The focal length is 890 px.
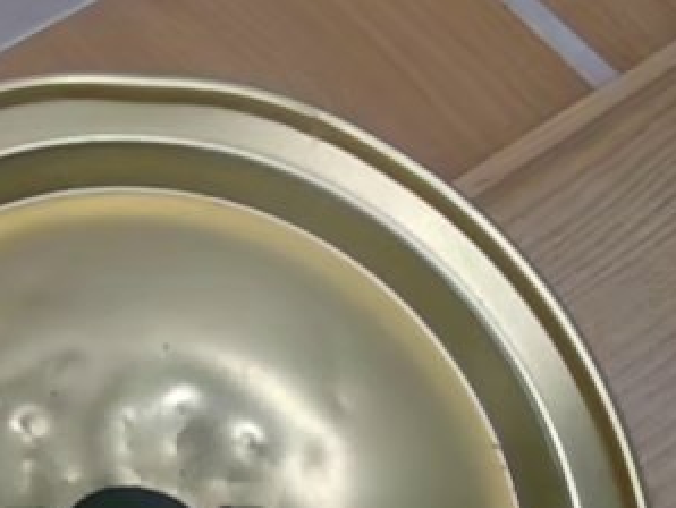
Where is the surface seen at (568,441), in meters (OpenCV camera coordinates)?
(0.037, 0.031, 0.146)

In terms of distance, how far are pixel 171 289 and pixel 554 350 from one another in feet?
0.212

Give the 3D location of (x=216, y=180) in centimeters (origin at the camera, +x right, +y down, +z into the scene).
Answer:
(-2.1, -1.3, 15.3)

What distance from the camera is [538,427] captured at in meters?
0.147

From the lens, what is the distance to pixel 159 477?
0.450ft

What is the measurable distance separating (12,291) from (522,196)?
203 mm

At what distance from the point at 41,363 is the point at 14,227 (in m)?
0.024

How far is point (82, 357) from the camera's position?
0.462 ft

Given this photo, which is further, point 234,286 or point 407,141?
point 407,141

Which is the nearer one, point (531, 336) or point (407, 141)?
point (531, 336)

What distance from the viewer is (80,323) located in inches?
5.61

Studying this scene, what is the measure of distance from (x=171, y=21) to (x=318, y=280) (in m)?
0.213

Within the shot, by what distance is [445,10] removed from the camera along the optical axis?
0.353 metres

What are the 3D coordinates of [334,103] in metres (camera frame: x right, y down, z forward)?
(-0.002, -0.054, 0.327)

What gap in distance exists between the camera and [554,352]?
0.494 feet

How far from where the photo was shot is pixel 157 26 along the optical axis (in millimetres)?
334

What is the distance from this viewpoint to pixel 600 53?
35.1cm

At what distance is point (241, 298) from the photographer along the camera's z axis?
15.0 cm

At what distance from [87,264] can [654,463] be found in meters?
0.194

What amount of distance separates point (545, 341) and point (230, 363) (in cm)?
5.3
